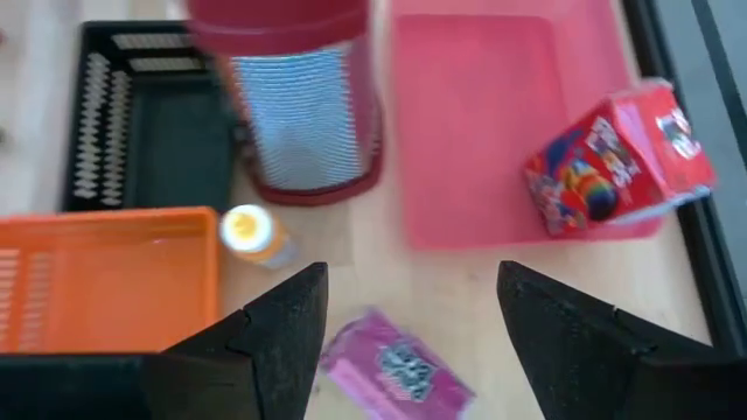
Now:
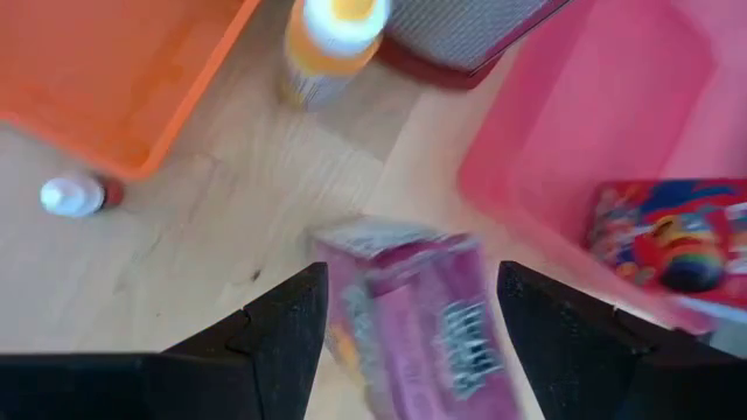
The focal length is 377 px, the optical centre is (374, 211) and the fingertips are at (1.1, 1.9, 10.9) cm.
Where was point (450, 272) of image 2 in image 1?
[372, 330]
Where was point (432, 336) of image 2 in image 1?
[375, 375]
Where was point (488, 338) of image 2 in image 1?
[419, 358]
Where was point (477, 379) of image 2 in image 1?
[425, 385]
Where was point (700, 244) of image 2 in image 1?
[591, 178]
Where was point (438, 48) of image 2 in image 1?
[331, 180]
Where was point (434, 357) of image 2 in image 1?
[384, 387]
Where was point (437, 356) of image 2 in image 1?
[385, 386]
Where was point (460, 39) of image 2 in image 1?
[336, 167]
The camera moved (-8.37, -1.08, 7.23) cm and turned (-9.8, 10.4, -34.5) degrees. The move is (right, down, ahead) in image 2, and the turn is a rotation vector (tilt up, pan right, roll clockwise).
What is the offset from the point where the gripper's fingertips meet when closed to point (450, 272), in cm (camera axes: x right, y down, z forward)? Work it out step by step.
Match in image 1: (372, 330)
Lens distortion: small
Corrected for the turn = (372, 330) rotated by (9.8, -10.4, 34.5) degrees = (259, 226)
Shift in x = 259 − 450 = -191 px
Pixels from centre = 259 − 374 = -115 px
Depth = (focal length × move right − pixels from centre × move ahead) / shift = (377 × (-8.37) − (-115) × 7.23) / (-191) = (-3155.49 − (-831.45)) / (-191) = -2324.04 / (-191) = 12.2 cm
Right of the camera = (x − centre x) × depth / focal length = (450 − 374) × 12.2 / 377 = 2.5 cm
Down from the camera = (y − centre y) × depth / focal length = (272 − 211) × 12.2 / 377 = 2.0 cm
From the fingertips = (right, down, depth) − fingertips = (2.5, 2.0, 12.2) − (1.1, 1.9, 10.9) = (1.4, 0.1, 1.3) cm
Between the fingers? maybe
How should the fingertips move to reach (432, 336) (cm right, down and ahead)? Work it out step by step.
Match in image 1: (375, 375)
Lens distortion: small
Corrected for the turn = (375, 375) rotated by (9.8, -10.4, 34.5) degrees = (238, 264)
Shift in x = 238 − 432 = -194 px
Pixels from centre = 238 − 374 = -136 px
Depth = (focal length × move right − pixels from centre × move ahead) / shift = (377 × (-8.37) − (-136) × 7.23) / (-194) = (-3155.49 − (-983.28)) / (-194) = -2172.21 / (-194) = 11.2 cm
Right of the camera = (x − centre x) × depth / focal length = (432 − 374) × 11.2 / 377 = 1.7 cm
Down from the camera = (y − centre y) × depth / focal length = (336 − 211) × 11.2 / 377 = 3.7 cm
From the fingertips = (right, down, depth) − fingertips = (1.7, 3.7, 11.2) − (1.1, 1.9, 10.9) = (0.6, 1.8, 0.3) cm
Between the fingers? no
